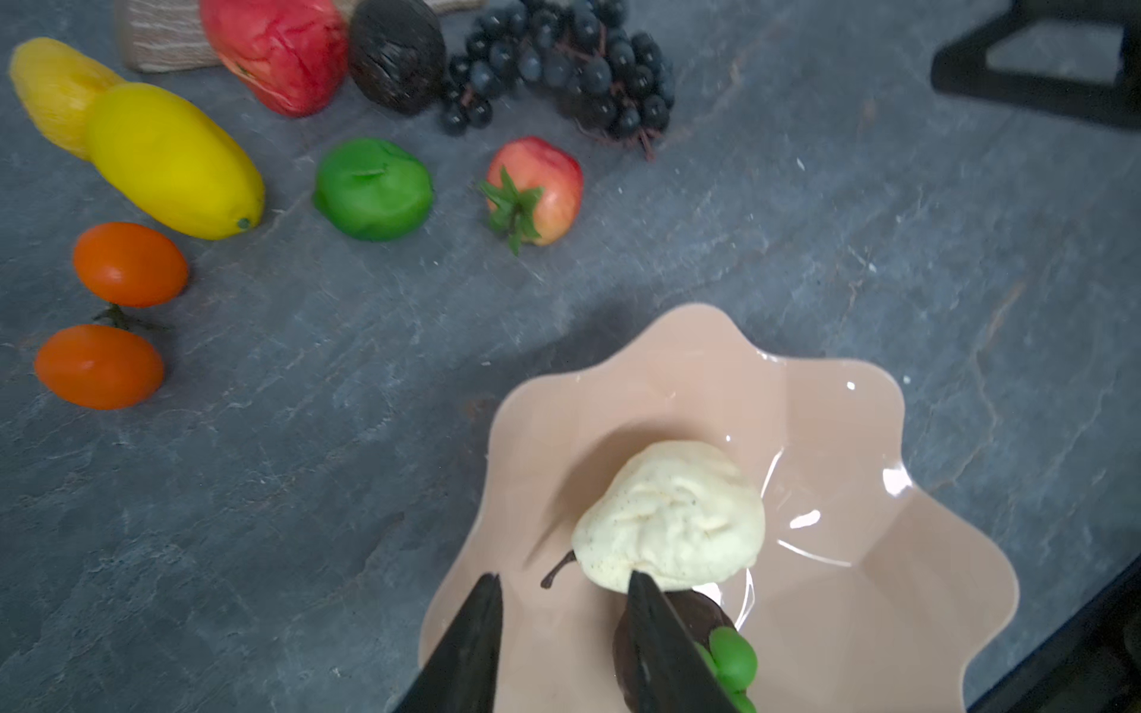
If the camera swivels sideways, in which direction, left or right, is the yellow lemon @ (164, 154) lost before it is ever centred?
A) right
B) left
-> A)
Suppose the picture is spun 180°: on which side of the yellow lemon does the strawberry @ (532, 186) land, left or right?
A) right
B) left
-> B)
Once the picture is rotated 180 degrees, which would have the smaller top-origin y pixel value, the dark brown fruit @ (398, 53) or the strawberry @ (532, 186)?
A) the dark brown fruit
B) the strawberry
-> B)
